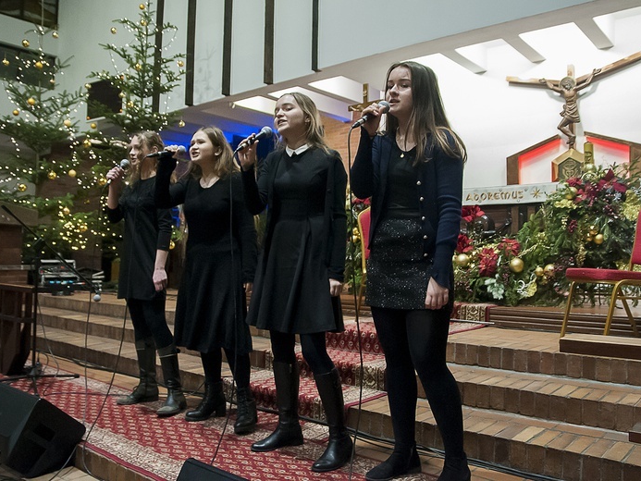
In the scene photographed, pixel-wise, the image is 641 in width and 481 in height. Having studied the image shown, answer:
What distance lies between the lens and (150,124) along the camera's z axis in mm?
7177

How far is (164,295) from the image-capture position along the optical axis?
3150 mm

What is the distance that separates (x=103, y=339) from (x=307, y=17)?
4257 millimetres

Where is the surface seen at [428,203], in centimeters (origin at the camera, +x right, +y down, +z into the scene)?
(37, -12, 196)

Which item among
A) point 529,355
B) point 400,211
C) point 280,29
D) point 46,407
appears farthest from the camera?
point 280,29

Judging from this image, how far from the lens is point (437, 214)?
6.42ft

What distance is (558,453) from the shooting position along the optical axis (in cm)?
214

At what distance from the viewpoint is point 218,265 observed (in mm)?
2767

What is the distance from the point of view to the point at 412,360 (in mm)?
1937

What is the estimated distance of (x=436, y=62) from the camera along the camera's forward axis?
748 cm

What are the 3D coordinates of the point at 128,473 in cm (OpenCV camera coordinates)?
(-77, 93, 234)

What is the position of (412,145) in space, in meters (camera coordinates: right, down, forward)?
(0.32, -0.33, 2.02)

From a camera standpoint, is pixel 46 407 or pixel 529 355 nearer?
pixel 46 407

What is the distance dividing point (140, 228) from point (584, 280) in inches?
95.7

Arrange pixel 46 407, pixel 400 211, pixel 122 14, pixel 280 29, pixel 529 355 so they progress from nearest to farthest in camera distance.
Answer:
pixel 400 211 < pixel 46 407 < pixel 529 355 < pixel 280 29 < pixel 122 14

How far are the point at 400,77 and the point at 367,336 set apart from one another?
216 cm

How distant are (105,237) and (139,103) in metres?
1.96

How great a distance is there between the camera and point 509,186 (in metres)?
5.31

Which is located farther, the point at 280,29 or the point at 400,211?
the point at 280,29

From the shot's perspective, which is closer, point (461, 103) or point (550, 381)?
point (550, 381)

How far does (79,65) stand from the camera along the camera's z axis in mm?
10151

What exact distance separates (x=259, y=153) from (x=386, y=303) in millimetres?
7493

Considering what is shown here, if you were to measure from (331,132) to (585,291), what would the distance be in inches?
204
